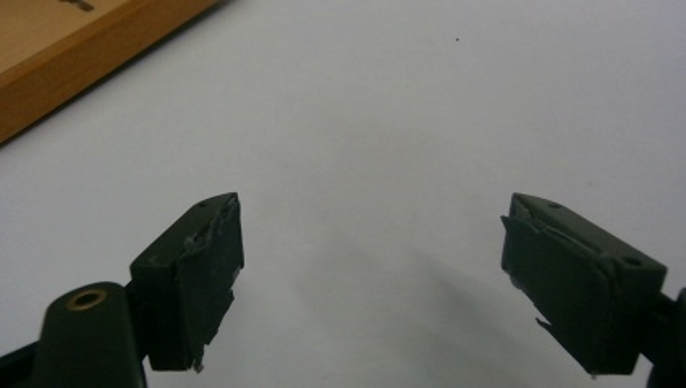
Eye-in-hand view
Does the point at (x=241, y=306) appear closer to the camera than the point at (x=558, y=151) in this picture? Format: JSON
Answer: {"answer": true}
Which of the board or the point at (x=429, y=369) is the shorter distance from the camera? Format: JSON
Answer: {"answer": "point at (x=429, y=369)"}
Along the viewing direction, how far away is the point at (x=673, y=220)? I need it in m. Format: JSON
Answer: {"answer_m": 0.133}
